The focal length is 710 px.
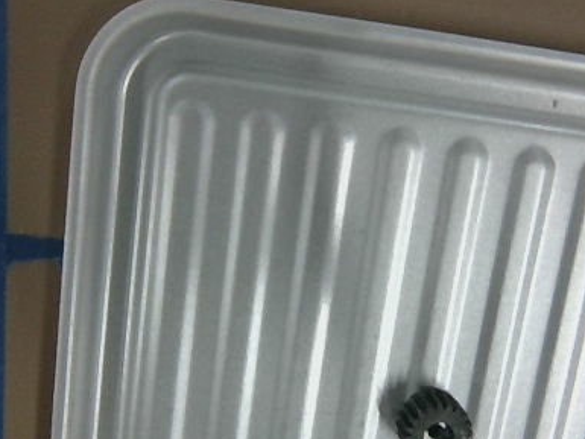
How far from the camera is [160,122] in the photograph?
20.4 centimetres

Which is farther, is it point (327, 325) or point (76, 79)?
point (327, 325)

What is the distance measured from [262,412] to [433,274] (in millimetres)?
68

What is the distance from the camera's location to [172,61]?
201 mm

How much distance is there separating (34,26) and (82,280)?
0.071m

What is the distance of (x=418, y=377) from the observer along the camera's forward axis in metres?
0.214

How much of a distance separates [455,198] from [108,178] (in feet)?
0.327

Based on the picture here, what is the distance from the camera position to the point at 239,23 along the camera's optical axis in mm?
196

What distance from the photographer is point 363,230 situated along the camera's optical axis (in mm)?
208

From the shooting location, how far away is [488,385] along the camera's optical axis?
215 mm

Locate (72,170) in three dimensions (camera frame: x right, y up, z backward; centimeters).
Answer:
(-5.9, 1.3, -19.4)

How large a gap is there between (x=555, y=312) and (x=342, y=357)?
6.7 centimetres

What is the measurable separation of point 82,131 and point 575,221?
143 millimetres

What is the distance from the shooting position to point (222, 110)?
0.667 ft

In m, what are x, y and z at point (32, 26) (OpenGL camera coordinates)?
(-0.071, 0.053, -0.202)

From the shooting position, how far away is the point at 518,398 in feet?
0.706

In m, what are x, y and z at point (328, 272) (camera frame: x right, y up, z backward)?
(0.011, -0.016, -0.210)

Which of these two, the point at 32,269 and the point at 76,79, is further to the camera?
the point at 32,269

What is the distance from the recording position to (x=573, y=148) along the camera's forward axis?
0.204 m

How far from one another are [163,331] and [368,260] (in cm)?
6.5

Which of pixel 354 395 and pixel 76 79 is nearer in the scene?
pixel 76 79
